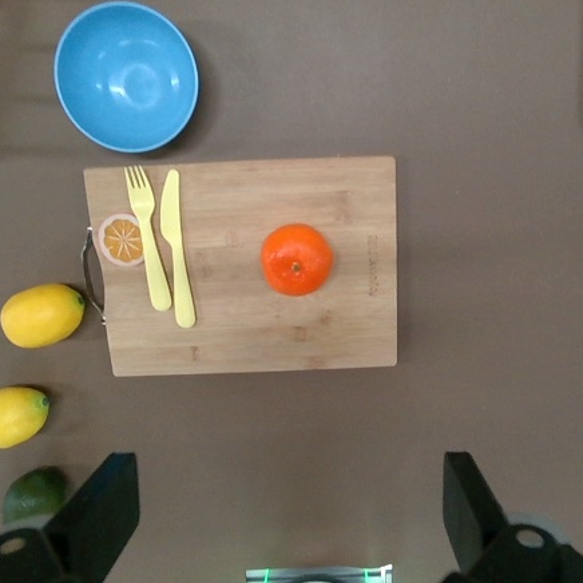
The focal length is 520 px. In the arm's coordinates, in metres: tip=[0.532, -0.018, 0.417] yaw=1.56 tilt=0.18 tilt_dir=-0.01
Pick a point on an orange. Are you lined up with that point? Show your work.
Orange: pixel (298, 256)
Going straight down, the gripper lands at: (314, 230)
Offset right in the image ≈ -0.016 m
Offset up in the image ≈ -0.019 m
Image right, in the arm's axes = (cos(yaw), sin(yaw)) = (cos(1.56), sin(1.56)) = (0.011, 1.000)
Image up, in the arm's axes = (-sin(yaw), cos(yaw)) = (-1.000, 0.011)
Move = offset right · image right + offset up · image up = -0.016 · (0.011, 1.000) + (-0.019) · (-1.000, 0.011) = (0.019, -0.016) m
Goal = tip + move = (0.532, -0.018) + (0.019, -0.016) = (0.551, -0.034) m
Distance to move = √(0.019² + (-0.016)²) = 0.025 m
Lined up (within 0.02 m)? 0.025 ≥ 0.02, so no
